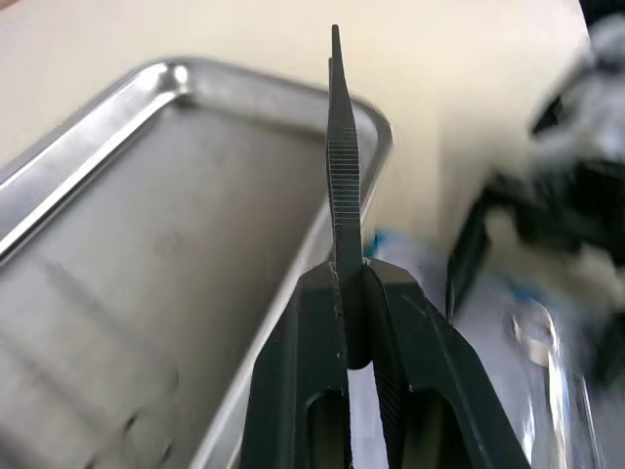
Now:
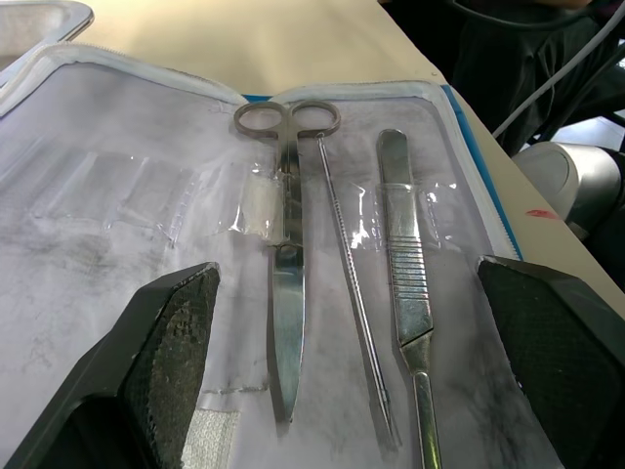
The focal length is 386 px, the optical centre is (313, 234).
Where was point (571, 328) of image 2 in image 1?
on the gripper
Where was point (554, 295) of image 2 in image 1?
on the gripper
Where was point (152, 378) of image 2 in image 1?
on the gripper
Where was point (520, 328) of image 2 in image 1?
on the gripper
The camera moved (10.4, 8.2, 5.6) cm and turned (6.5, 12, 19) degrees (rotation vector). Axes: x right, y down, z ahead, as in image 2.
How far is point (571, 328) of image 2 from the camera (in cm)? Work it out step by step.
Match in image 1: it moves with the camera, so can't triangulate
Estimated depth: about 6.5 cm
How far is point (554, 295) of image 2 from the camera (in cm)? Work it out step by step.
Match in image 1: it moves with the camera, so can't triangulate
Estimated depth: about 7.0 cm
